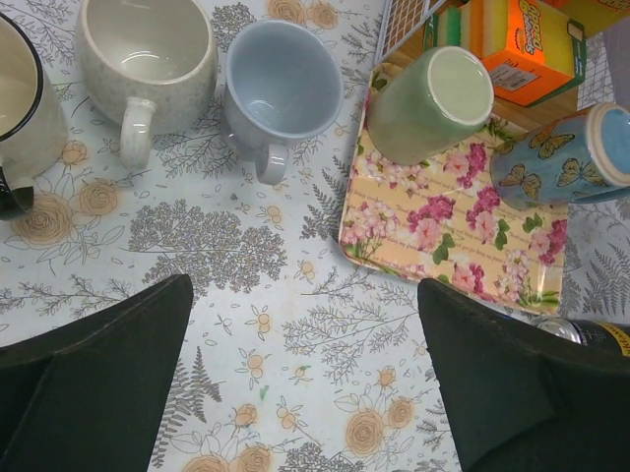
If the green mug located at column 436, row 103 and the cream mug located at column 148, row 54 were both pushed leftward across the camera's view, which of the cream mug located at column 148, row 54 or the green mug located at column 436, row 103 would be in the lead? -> the cream mug
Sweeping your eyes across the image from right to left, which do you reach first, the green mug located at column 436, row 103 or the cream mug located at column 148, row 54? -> the green mug
